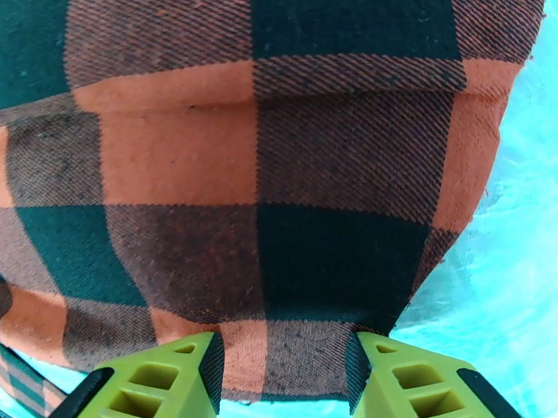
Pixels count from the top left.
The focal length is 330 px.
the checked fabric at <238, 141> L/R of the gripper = Left.
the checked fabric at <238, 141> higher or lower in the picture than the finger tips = Higher.
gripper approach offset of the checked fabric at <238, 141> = 0.8 cm.
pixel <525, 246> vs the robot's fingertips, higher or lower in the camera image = Higher.
